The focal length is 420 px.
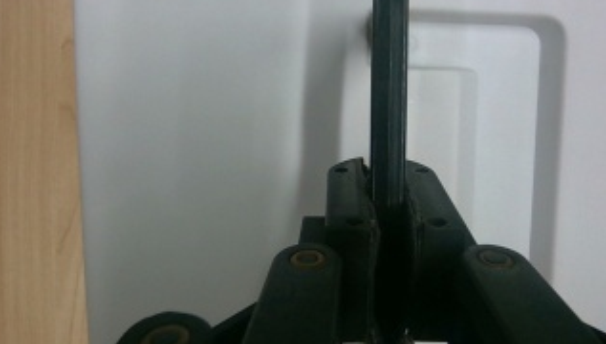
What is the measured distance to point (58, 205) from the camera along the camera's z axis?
0.935 ft

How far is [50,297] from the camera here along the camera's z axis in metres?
0.289

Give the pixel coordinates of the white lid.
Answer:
[209, 125]

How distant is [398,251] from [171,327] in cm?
4.7

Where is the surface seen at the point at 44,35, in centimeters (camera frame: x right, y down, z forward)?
(-16.5, -8.8, 28.1)

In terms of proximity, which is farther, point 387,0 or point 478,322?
point 387,0

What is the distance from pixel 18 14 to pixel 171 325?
30.0cm

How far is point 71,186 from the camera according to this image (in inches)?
11.16

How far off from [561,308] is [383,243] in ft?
0.120

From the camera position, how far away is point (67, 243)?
0.937 feet

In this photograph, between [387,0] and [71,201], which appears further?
[71,201]

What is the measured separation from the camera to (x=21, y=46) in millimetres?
283

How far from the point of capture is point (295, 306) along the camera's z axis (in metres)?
0.062

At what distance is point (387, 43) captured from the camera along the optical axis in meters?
0.084

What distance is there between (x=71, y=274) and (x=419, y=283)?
0.278 meters

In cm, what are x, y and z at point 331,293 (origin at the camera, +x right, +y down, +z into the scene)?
(0.5, 1.9, 6.5)

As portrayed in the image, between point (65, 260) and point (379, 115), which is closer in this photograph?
point (379, 115)

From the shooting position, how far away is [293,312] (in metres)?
0.061
